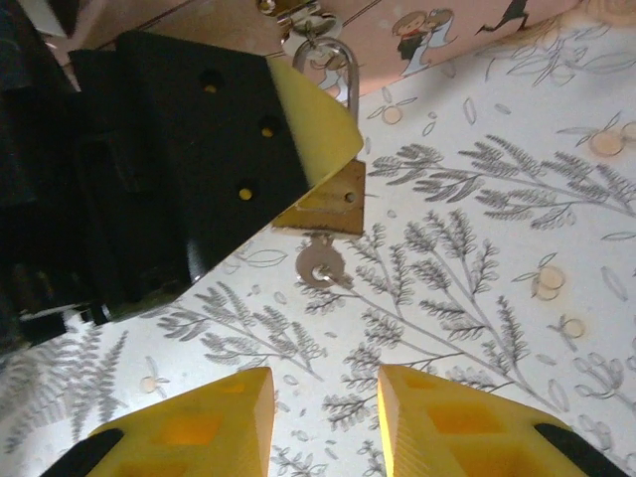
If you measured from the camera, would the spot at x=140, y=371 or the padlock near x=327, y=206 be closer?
the padlock near x=327, y=206
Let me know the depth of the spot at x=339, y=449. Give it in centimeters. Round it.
That's 16 cm.
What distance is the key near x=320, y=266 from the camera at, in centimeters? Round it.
Depth: 13 cm.
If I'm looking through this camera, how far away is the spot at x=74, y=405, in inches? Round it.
Close to 8 in.
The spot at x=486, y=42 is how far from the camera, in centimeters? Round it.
Looks like 18 cm.
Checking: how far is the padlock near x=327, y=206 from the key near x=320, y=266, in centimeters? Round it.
About 2 cm, straight-line.
